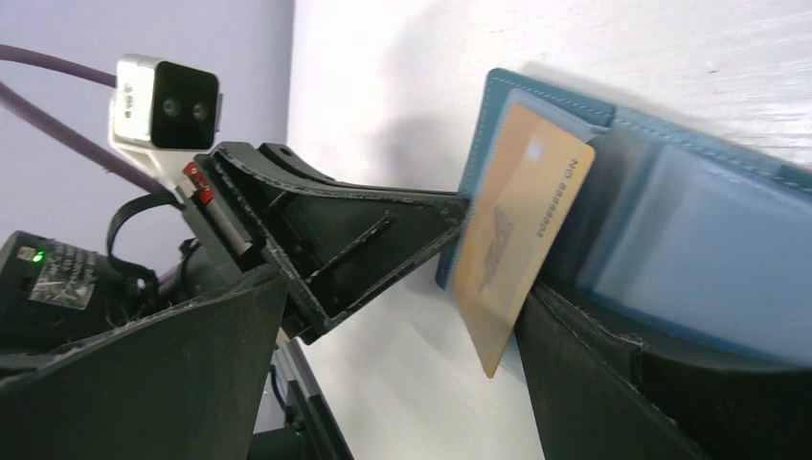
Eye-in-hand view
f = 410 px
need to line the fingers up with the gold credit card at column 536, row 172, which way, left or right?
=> right
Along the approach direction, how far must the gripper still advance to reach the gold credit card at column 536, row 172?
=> 0.5in
